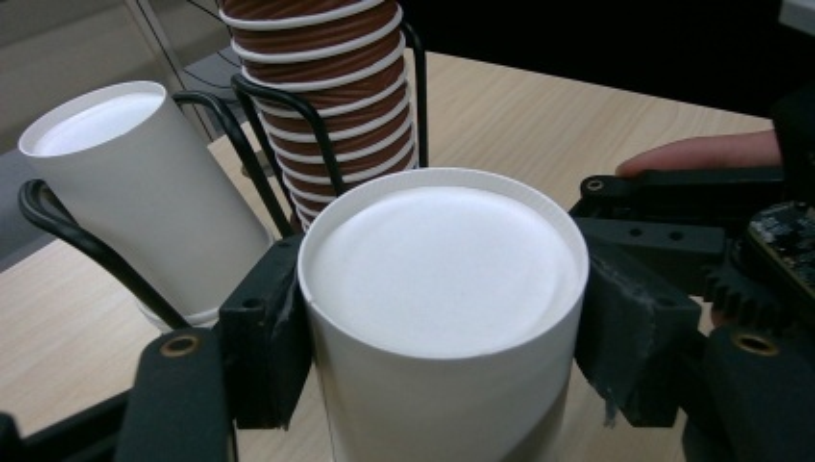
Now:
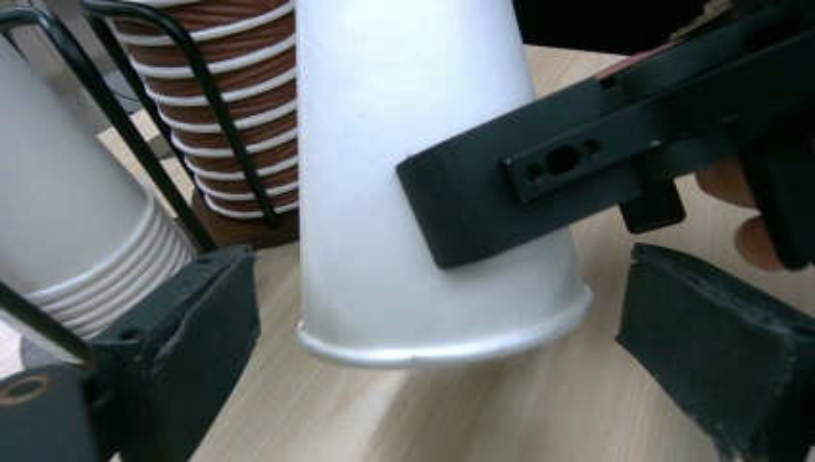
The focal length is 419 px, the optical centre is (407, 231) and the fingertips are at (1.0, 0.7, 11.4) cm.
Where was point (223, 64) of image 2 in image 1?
[340, 133]
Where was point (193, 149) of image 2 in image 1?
[293, 172]
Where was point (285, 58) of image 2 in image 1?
[388, 126]
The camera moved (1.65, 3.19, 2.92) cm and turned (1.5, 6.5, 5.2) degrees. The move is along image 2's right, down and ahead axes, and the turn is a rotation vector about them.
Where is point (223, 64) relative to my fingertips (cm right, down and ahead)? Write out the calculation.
Same point in image 1: (340, 133)
Lens distortion: small
With the camera's turn undone = (340, 133) rotated by (-1.5, -6.5, -5.2) degrees = (282, 151)
Shift in y = 151 - 64 = 87 px
Pixels from centre = 151 - 231 = -80 px
Depth = (focal length * move down - pixels from centre * move ahead) / shift = (419 * 3.19 - (-80) * 2.92) / 87 = (1336.61 - (-233.6)) / 87 = 1570.21 / 87 = 18.0 cm
Right of the camera = (x - centre x) * depth / focal length = (223 - 407) * 18.0 / 419 = -7.9 cm
Down from the camera = (y - centre y) * depth / focal length = (64 - 231) * 18.0 / 419 = -7.2 cm
Offset = (right, down, depth) - fingertips = (-7.9, -7.2, 18.0) - (1.0, 0.7, 11.4) = (-8.9, -7.9, 6.6) cm
If I closed now, would that point be between the fingertips? no
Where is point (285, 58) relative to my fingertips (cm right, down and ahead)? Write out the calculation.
Same point in image 1: (388, 126)
Lens distortion: small
With the camera's turn undone = (388, 126) rotated by (-1.5, -6.5, -5.2) degrees = (331, 141)
Shift in y = 141 - 58 = 83 px
Pixels from centre = 141 - 231 = -90 px
Depth = (focal length * move down - pixels from centre * move ahead) / shift = (419 * 3.19 - (-90) * 2.92) / 83 = (1336.61 - (-262.8)) / 83 = 1599.41 / 83 = 19.3 cm
Right of the camera = (x - centre x) * depth / focal length = (285 - 407) * 19.3 / 419 = -5.6 cm
Down from the camera = (y - centre y) * depth / focal length = (58 - 231) * 19.3 / 419 = -8.0 cm
Offset = (right, down, depth) - fingertips = (-5.6, -8.0, 19.3) - (1.0, 0.7, 11.4) = (-6.6, -8.7, 7.9) cm
If I closed now, would that point be between the fingertips? no
